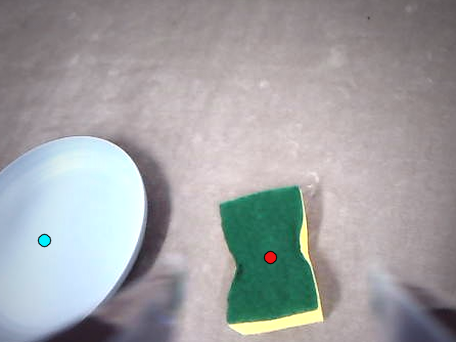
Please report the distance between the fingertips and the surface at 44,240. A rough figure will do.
About 381 millimeters.
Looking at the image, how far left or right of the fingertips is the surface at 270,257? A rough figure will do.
Just about 5 millimeters left.
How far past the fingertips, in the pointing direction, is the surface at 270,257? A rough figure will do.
Approx. 185 millimeters.
